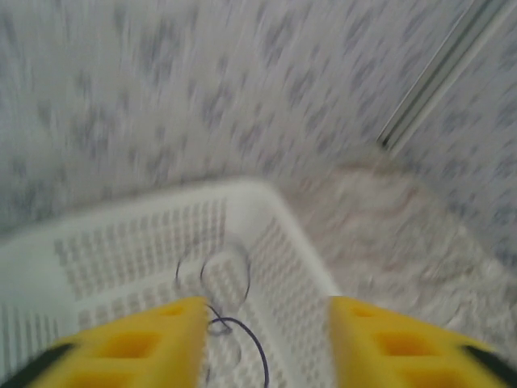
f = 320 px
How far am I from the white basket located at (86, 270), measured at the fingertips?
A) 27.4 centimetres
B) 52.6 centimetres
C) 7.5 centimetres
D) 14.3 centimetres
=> A)
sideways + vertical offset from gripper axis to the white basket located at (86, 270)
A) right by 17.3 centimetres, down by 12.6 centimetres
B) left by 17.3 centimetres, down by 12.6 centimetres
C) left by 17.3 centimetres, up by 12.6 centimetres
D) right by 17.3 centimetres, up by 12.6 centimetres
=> B)
